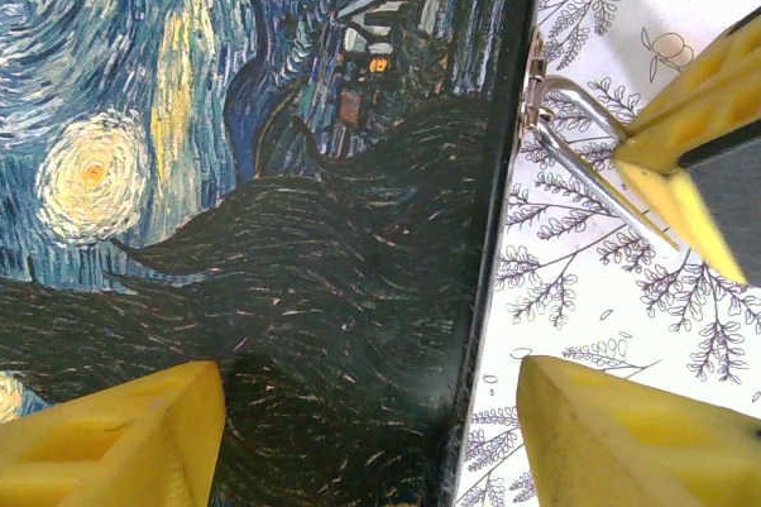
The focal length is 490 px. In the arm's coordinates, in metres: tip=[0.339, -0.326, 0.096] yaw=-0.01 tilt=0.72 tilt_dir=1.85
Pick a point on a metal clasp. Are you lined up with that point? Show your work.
Metal clasp: pixel (599, 114)
Going straight down, the gripper lands at: (371, 384)
Gap right in the image ≈ 0.062 m
Gap up in the image ≈ 0.079 m
Image right, in the arm's axes = (cos(yaw), sin(yaw)) = (cos(-0.01), sin(-0.01)) = (1.000, -0.010)
Image up, in the arm's axes = (-sin(yaw), cos(yaw)) = (0.010, 1.000)
Move = gap right × image right + gap up × image up = 0.062 × (1.000, -0.010) + 0.079 × (0.010, 1.000) = (0.063, 0.078) m
New position = tip + move = (0.339, -0.326) + (0.063, 0.078) = (0.402, -0.248) m
Distance to move = √(0.063² + 0.078²) = 0.100 m
Lined up (within 0.02 m)? 0.100 ≥ 0.02, so no
